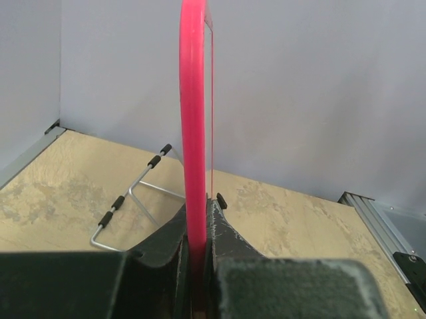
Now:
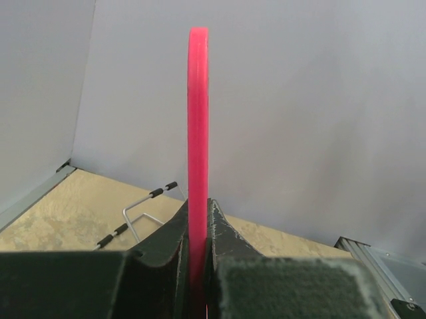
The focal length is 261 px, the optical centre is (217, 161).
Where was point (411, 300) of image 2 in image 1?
[412, 252]
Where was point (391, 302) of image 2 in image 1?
[393, 255]
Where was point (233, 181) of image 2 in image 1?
[235, 138]
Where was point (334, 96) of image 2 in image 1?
[347, 38]
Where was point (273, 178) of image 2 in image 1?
[276, 133]
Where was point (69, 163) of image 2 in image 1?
[58, 124]
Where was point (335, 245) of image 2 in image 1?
[339, 200]
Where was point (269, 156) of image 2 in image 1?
[273, 110]
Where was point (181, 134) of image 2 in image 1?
[176, 88]
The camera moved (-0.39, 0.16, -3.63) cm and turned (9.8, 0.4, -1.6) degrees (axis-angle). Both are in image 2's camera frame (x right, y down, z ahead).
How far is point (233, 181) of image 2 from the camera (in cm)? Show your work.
Match in image 1: (235, 138)
Lens distortion: small
With the camera's turn undone = (235, 138) rotated by (-9.8, -0.4, 1.6) degrees = (233, 183)
Parallax in y = 183 − 181 = 2 px, too small to triangulate
Estimated depth ≈ 64.1 cm
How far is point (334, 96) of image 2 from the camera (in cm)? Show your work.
Match in image 1: (347, 38)
Lens distortion: small
With the camera's turn undone = (347, 38) rotated by (-9.8, -0.4, 1.6) degrees = (340, 93)
Parallax in x = 340 − 334 = 6 px, too small to triangulate
Estimated depth ≈ 56.4 cm
